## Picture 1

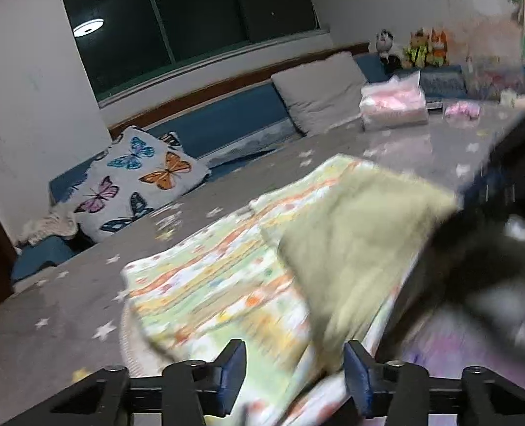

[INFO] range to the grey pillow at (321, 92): 2.05 meters
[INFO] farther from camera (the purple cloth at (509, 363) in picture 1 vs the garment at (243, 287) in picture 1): the garment
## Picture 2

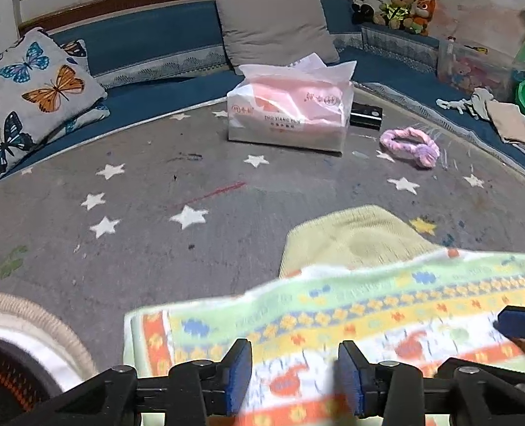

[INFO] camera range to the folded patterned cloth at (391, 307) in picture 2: 0.18 meters
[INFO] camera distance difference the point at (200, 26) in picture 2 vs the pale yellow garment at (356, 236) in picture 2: 1.36 meters
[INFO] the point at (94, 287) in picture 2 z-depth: 0.23 meters
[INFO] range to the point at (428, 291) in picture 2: 0.19 meters
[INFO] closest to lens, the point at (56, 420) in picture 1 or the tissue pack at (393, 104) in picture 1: the point at (56, 420) in picture 1
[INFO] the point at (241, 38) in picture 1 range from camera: 2.77 meters
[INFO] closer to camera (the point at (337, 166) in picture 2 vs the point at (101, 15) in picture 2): the point at (337, 166) in picture 2
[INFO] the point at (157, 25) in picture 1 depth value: 2.44 meters
